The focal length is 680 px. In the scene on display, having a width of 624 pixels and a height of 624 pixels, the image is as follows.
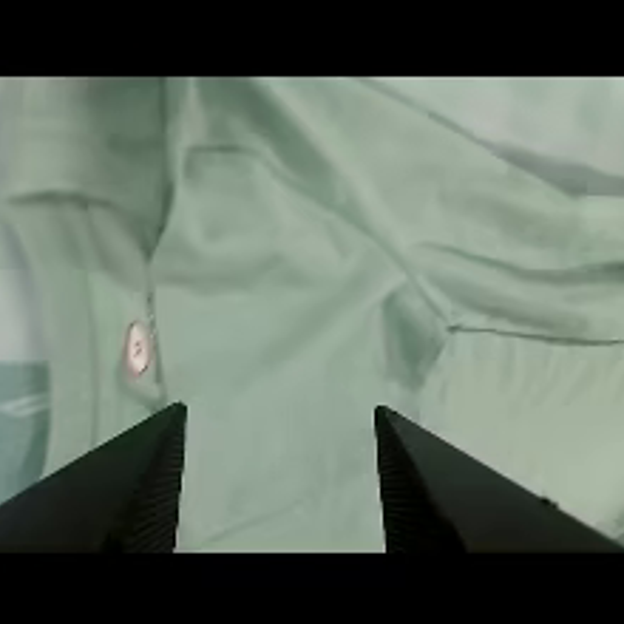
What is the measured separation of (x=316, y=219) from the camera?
354 mm

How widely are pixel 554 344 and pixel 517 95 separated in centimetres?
18.9

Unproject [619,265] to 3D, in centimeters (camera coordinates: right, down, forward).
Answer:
(25.1, -3.8, 56.3)

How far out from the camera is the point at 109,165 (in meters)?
0.280

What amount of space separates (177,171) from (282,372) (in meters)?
0.119

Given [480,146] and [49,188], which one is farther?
[480,146]

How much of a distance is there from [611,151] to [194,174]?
362mm

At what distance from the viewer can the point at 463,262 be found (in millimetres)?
436

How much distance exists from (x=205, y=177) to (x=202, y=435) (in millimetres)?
124

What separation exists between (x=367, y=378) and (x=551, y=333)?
0.190 metres

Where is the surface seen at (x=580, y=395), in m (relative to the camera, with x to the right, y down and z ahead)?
(0.219, 0.069, 0.562)

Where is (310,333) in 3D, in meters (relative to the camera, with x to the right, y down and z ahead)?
(-0.001, 0.011, 0.365)

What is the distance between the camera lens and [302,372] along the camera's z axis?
0.367m

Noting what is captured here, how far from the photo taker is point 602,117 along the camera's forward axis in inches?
20.15

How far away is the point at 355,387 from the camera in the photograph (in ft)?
1.297

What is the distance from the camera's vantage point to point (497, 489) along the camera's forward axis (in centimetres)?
8.5

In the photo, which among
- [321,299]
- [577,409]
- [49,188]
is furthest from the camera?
[577,409]

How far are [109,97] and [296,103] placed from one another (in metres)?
0.097

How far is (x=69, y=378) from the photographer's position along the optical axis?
0.934 feet

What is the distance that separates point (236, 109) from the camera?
31.4cm

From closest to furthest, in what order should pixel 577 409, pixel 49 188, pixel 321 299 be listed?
1. pixel 49 188
2. pixel 321 299
3. pixel 577 409

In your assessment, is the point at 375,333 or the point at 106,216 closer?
the point at 106,216

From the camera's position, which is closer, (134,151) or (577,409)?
(134,151)
